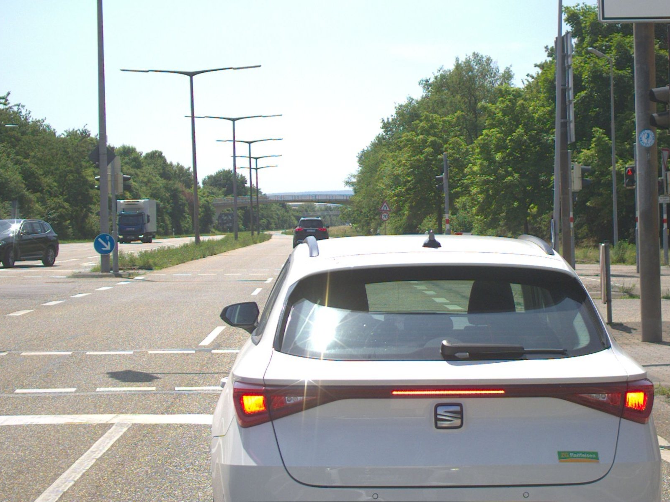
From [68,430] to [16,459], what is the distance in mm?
1289

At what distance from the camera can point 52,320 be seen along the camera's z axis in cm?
2176

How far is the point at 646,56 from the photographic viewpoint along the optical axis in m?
60.9

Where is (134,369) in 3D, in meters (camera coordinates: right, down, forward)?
(-2.05, 1.20, 14.70)

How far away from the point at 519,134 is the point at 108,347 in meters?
49.7

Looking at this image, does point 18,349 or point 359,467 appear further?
point 18,349

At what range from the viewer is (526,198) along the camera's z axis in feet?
215

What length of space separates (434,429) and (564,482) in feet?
1.52

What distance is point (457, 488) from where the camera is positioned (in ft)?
15.5

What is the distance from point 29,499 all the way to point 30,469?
86 cm

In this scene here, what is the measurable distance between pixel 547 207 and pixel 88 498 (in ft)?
199

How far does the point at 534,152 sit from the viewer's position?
214ft

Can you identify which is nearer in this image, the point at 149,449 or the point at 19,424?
the point at 149,449

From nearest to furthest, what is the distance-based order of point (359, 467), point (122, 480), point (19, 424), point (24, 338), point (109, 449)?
1. point (359, 467)
2. point (122, 480)
3. point (109, 449)
4. point (19, 424)
5. point (24, 338)

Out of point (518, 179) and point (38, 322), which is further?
point (518, 179)

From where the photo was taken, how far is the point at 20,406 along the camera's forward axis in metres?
11.8

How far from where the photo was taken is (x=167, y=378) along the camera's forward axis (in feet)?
45.4

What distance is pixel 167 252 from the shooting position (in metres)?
51.0

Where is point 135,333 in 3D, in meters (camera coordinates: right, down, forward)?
(-2.67, 1.09, 19.19)

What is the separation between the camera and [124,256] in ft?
149

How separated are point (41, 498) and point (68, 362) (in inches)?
298

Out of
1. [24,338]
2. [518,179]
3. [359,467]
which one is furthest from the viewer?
[518,179]

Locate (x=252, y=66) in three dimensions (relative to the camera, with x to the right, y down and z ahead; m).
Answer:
(-4.04, -8.95, 70.10)
